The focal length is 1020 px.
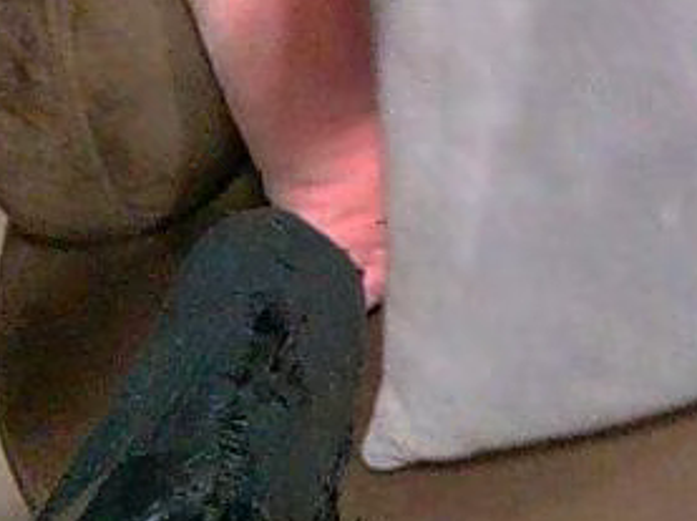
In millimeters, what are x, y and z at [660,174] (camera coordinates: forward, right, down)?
(511, 160, -44)

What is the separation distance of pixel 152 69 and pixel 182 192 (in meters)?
0.079

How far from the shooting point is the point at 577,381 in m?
0.557

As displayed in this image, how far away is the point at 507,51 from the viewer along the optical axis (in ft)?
1.620

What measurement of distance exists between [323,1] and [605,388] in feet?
0.849

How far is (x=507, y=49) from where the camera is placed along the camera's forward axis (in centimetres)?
49.3

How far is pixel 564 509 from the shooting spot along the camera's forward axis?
0.538m

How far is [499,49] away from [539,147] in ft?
0.179

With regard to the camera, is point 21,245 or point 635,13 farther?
point 21,245

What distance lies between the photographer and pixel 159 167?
0.606m

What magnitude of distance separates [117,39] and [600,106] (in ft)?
0.857

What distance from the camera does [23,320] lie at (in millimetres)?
628

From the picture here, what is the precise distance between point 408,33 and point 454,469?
0.231m

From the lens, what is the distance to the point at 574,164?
20.17 inches

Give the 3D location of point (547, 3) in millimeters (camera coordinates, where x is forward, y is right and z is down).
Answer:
(481, 95, -124)

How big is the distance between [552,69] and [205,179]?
9.16 inches

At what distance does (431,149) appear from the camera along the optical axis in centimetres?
52.4

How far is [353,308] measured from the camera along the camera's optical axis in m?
0.100

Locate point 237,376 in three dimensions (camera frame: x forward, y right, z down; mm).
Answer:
(74, -8, 8)
